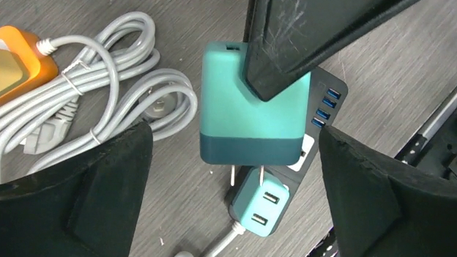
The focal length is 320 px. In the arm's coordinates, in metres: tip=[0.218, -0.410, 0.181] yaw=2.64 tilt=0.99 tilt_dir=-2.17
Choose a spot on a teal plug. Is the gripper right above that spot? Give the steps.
Teal plug: at (252, 132)
Where the gripper would land: (234, 130)
Gap right in the image: about 0.002 m
Gap up in the image: about 0.000 m
Image right, in the arm's axes = (cos(yaw), sin(yaw)) = (cos(2.64), sin(2.64)) = (-0.877, 0.481)
Image up, in the arm's axes = (-sin(yaw), cos(yaw)) = (-0.481, -0.877)
Move = gap right * image right + gap up * image up = 0.002 * (-0.877, 0.481) + 0.000 * (-0.481, -0.877) = (-0.002, 0.001) m
Goal = tip + move = (0.218, -0.410) + (-0.002, 0.001) = (0.216, -0.409) m
Distance to move = sqrt((-0.002)^2 + 0.001^2) = 0.002 m
Lined up (within 0.02 m)? 0.002 < 0.02, so yes
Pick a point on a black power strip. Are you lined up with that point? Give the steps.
Black power strip: at (327, 87)
Where the gripper would land: (234, 130)
Gap right in the image: about 0.103 m
Gap up in the image: about 0.039 m
Image right, in the arm's axes = (cos(yaw), sin(yaw)) = (cos(2.64), sin(2.64)) = (-0.877, 0.481)
Image up, in the arm's axes = (-sin(yaw), cos(yaw)) = (-0.481, -0.877)
Move = gap right * image right + gap up * image up = 0.103 * (-0.877, 0.481) + 0.039 * (-0.481, -0.877) = (-0.109, 0.015) m
Goal = tip + move = (0.218, -0.410) + (-0.109, 0.015) = (0.109, -0.395) m
Distance to move = sqrt((-0.109)^2 + 0.015^2) = 0.110 m
Lined up (within 0.02 m)? 0.110 >= 0.02, so no
